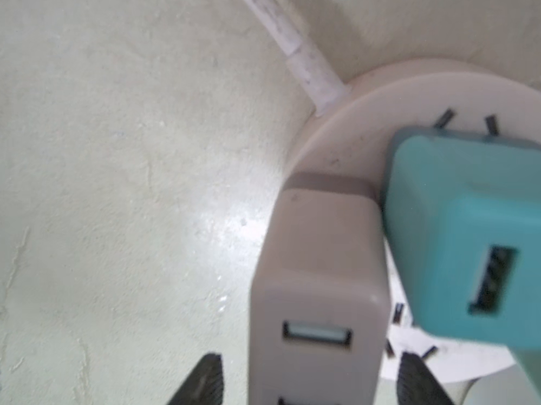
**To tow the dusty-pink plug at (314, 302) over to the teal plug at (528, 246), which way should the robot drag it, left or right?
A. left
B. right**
B

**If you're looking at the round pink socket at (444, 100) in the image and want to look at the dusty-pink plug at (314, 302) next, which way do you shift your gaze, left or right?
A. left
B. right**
A

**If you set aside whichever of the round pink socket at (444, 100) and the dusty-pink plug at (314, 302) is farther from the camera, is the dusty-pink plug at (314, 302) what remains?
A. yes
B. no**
A

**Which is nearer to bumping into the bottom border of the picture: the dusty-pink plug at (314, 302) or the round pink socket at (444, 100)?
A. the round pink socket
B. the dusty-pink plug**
B

